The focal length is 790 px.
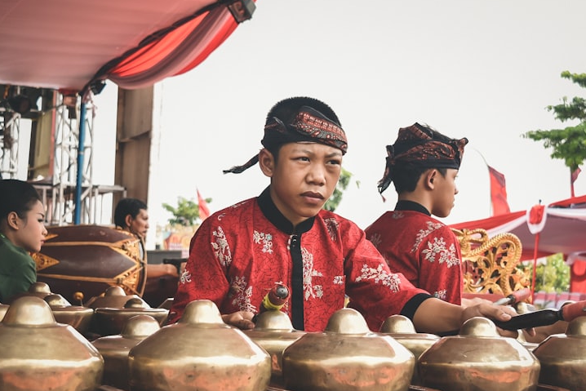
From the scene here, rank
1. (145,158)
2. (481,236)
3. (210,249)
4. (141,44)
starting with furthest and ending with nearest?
(145,158)
(141,44)
(481,236)
(210,249)

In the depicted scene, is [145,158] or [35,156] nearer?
[145,158]

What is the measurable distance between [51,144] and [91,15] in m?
11.5

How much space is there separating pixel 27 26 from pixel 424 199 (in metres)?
3.67

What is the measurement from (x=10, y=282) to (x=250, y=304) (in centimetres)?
112

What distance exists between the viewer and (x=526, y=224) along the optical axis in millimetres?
11637

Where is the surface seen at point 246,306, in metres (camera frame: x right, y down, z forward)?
(-0.12, 0.29, 2.04)

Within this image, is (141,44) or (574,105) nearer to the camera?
(141,44)

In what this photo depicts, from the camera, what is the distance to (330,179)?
2.04 metres

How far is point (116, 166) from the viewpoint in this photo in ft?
53.0

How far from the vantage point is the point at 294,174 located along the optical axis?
6.60 feet

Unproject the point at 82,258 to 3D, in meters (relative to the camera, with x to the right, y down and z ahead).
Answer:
(-1.08, 0.32, 4.08)

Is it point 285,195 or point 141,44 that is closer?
point 285,195

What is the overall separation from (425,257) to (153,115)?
12.3 metres

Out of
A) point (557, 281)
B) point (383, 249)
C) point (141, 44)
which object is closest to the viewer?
point (383, 249)

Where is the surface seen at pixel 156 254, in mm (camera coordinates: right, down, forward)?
(-1744, 752, 10090)

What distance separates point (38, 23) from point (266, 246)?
394cm

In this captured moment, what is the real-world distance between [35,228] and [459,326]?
6.14 ft

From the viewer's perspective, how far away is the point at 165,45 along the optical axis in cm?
571

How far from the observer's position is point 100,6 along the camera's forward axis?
5.05 meters

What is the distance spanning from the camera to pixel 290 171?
202 cm

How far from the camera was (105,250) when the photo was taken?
413cm

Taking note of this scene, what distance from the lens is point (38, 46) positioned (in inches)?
235
